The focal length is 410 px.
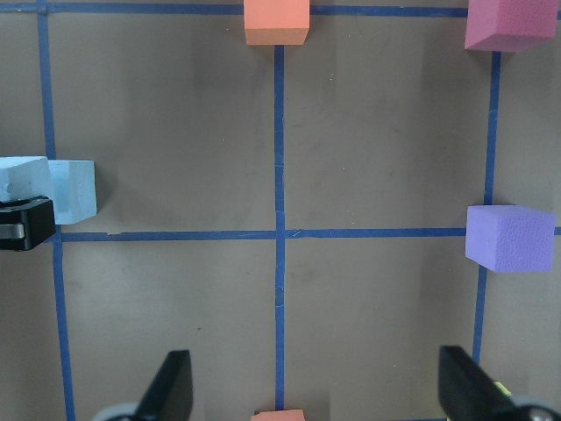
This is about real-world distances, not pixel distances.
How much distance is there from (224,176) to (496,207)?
303 mm

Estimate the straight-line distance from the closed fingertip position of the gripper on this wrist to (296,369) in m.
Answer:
0.348

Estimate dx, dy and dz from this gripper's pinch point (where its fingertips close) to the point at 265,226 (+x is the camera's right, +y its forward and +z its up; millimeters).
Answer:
(-31, 295, 40)

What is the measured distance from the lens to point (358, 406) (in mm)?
493

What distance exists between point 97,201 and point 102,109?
98 mm

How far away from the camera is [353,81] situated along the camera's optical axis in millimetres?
437

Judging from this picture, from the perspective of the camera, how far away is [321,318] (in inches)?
18.69

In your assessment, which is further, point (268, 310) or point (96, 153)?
point (268, 310)

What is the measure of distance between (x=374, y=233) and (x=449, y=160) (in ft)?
0.379

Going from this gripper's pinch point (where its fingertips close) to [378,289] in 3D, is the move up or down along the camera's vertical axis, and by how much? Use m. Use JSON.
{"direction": "down", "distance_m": 0.034}

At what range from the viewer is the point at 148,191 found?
17.47 inches

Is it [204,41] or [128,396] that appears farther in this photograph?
[128,396]

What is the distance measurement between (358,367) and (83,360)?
32.0cm

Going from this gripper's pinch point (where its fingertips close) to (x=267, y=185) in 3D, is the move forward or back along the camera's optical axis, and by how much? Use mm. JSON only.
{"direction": "forward", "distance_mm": 289}

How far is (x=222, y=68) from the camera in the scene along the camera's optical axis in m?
0.429

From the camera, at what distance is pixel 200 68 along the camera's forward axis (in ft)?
1.402

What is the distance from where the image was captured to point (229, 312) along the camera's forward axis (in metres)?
0.468

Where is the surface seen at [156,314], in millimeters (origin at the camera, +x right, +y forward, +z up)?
(-143, 463, -118)

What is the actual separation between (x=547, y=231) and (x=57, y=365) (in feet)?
1.803

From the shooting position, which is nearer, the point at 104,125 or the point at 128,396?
the point at 104,125

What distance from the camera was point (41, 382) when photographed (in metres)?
0.468

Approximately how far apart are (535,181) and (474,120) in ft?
0.332

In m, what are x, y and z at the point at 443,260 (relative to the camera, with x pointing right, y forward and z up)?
(0.187, 0.472, -0.058)

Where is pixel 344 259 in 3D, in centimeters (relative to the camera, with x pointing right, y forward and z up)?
(7.1, 46.6, -5.6)

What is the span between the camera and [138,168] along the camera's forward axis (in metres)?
0.439
